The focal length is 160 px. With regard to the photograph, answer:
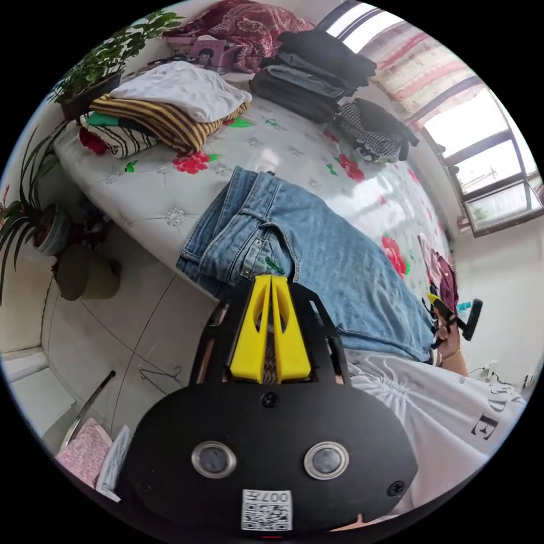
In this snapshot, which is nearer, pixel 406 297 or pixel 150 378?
pixel 406 297

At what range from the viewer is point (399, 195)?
63.8 centimetres

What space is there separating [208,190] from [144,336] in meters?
1.015

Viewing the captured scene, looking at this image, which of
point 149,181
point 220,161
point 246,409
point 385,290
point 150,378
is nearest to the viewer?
point 246,409

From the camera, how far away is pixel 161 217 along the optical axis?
214 mm

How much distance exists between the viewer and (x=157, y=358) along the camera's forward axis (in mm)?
764

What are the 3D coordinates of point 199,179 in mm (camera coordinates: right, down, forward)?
(-143, -182, 248)

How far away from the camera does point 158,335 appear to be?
79.9cm

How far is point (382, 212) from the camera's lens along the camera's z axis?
0.495 meters

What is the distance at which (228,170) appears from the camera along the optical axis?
0.276 meters

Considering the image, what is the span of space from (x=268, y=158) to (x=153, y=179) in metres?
0.261

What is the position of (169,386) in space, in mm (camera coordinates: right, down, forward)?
(-691, 717, 748)

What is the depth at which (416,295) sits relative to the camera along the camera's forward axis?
20.61 inches

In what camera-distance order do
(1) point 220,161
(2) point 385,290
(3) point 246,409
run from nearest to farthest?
(3) point 246,409, (1) point 220,161, (2) point 385,290

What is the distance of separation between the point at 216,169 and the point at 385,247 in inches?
21.10

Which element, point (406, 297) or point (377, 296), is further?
point (406, 297)

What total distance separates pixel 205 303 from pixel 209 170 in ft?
2.736

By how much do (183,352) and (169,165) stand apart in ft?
3.265

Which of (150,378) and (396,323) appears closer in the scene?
(396,323)

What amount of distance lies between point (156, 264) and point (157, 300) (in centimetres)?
22.4

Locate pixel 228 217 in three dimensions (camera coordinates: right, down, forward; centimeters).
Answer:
(-7.5, -9.4, 24.1)

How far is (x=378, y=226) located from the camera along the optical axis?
46.0 cm

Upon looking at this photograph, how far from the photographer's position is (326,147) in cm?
43.6
